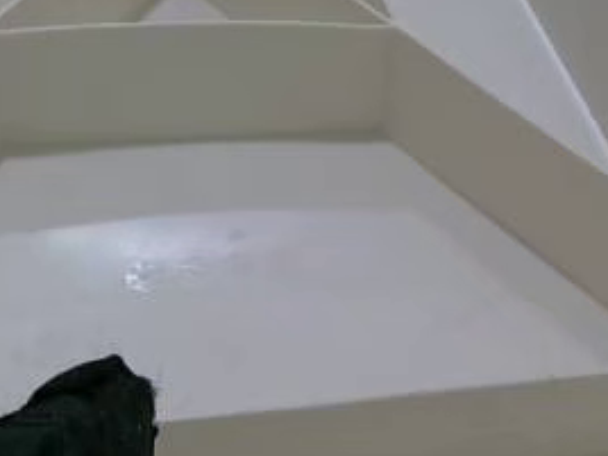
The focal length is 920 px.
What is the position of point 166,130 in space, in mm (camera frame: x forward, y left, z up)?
(235, 34, 24)

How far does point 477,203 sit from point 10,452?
0.567 ft

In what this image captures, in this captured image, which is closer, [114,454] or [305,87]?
[114,454]

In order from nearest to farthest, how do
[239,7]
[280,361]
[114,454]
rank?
[114,454], [280,361], [239,7]

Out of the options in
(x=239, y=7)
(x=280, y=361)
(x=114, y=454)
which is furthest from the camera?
(x=239, y=7)

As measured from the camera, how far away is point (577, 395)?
164 mm

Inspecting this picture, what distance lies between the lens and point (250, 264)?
8.30 inches

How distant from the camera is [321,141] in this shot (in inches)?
9.49

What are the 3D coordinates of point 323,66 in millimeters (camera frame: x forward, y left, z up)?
(236, -5, 40)

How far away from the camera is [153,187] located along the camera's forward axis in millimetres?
225

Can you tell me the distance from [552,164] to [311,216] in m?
0.06

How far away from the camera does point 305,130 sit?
241 mm

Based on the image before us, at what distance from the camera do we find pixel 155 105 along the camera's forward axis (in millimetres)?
232

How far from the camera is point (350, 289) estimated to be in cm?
20.8

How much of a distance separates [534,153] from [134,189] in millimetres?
96

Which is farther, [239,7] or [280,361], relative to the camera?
[239,7]

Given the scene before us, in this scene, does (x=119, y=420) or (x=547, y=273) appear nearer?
(x=119, y=420)

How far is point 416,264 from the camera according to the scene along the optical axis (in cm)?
21.4

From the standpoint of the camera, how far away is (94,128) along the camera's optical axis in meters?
0.23

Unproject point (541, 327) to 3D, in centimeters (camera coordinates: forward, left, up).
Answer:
(20.1, -5.3, -2.2)

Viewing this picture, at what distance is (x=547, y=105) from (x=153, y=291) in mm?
124

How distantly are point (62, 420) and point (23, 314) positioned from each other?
0.12 meters

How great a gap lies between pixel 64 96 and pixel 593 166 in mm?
127
